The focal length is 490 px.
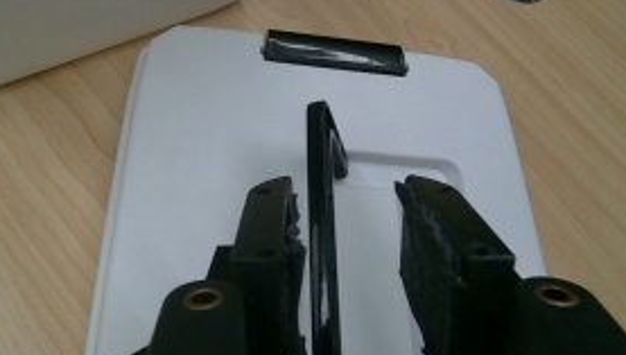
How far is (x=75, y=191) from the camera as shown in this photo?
203 mm

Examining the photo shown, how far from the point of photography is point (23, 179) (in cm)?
20.0

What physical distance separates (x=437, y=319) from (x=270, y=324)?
0.096 ft

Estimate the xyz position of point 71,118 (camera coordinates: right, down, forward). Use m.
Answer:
(-0.108, -0.026, 0.217)

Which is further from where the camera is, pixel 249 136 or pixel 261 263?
pixel 249 136

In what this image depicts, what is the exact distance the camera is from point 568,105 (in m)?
0.293

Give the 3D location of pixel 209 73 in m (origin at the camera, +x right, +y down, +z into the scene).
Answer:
(-0.045, -0.045, 0.212)

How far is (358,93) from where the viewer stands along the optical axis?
8.87 inches

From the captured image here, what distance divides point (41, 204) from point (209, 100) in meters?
0.080

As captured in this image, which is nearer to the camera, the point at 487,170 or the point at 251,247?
the point at 251,247

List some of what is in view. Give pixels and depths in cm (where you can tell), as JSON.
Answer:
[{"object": "black clip", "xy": [335, 53], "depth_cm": 23.0}, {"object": "black handle", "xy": [322, 252]}]

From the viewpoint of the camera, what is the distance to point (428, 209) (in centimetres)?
9.3

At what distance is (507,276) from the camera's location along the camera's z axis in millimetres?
75

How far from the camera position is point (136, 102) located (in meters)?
0.199

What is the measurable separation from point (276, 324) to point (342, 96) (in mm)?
159

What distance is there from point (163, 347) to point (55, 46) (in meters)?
0.195

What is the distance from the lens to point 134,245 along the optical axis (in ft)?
0.568
